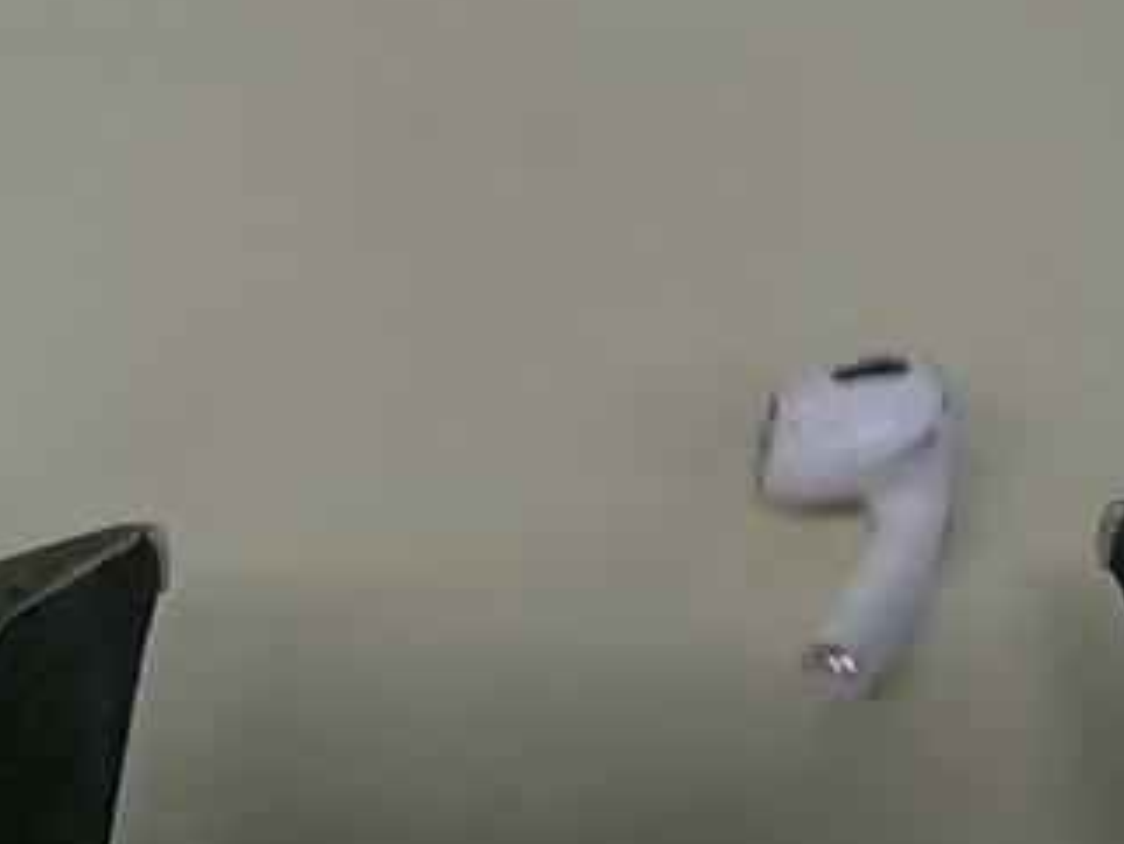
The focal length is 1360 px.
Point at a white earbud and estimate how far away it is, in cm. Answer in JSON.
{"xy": [915, 506], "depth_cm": 11.4}
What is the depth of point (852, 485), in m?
0.114
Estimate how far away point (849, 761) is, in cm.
10.8
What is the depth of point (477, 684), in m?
0.109
